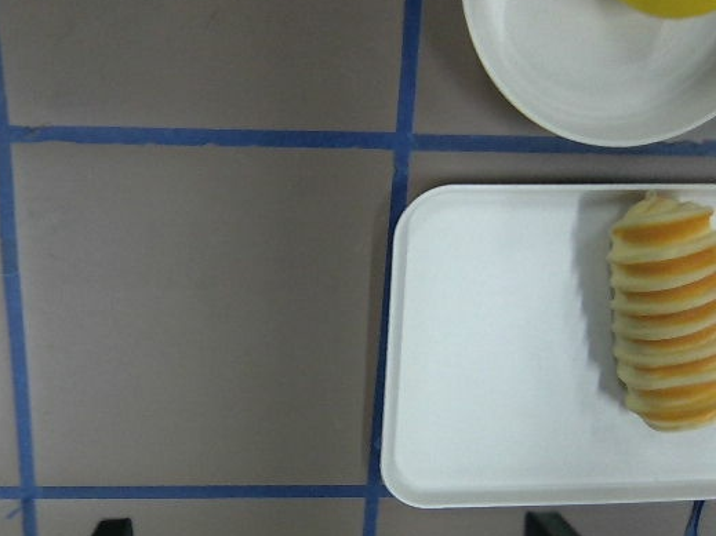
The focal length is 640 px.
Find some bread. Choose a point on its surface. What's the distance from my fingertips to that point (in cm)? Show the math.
Where the fingertips would meet: at (324, 529), depth ≈ 16.0 cm
Bread: at (662, 256), depth ≈ 37.1 cm
Ahead = object depth − fingertip depth = 37.1 − 16.0 = 21.1 cm
Right of the fingertips ≈ 21.2 cm
Down from the fingertips ≈ -8.2 cm
Distance = √(ahead² + right² + down²) = √(21.1² + 21.2² + (-8.2)²) = 31.0 cm
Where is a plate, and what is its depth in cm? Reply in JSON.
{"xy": [603, 72], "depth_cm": 37.9}
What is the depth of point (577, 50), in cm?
37.5
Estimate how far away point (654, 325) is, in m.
0.39
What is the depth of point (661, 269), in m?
0.38
